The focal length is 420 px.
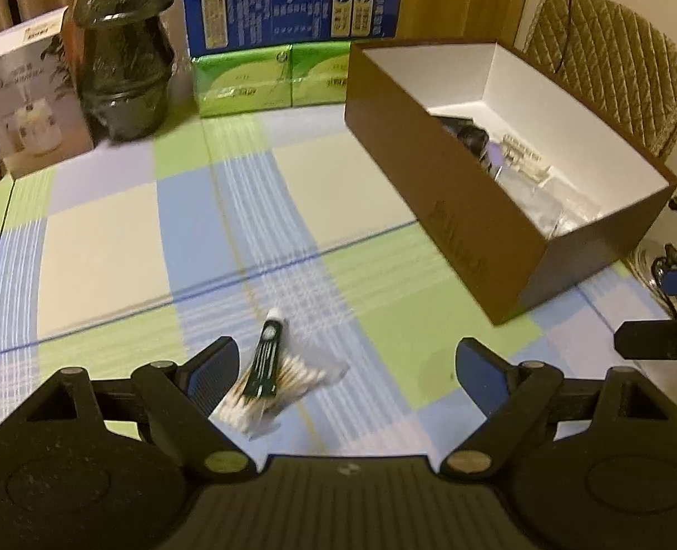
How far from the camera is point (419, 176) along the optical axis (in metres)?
0.402

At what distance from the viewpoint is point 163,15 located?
0.456m

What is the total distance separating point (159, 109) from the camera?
493 mm

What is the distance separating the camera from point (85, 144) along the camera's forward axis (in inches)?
18.45

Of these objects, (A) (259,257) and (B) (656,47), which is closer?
(A) (259,257)

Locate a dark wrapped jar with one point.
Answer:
[125,38]

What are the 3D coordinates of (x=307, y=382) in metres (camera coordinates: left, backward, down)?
(0.023, -0.307, 0.082)

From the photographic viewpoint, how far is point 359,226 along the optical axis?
0.427 metres

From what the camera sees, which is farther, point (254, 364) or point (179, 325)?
point (179, 325)

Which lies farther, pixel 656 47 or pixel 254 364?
pixel 656 47

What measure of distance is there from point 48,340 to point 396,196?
1.305 ft

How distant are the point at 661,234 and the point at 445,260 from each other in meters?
0.667

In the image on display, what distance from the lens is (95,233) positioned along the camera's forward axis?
398mm

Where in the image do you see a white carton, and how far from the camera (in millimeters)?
(31, 100), 377 millimeters

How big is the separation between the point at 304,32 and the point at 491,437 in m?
0.536

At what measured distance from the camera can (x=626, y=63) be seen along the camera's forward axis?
0.613 m

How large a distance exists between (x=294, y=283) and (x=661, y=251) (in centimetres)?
70.6

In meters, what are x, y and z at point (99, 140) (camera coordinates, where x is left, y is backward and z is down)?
(0.339, -0.495, -0.183)

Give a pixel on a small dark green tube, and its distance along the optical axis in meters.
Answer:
[266,362], 0.298 meters

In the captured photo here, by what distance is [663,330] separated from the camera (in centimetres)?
14.7

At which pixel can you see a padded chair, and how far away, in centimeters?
(612,61), 63.8 centimeters
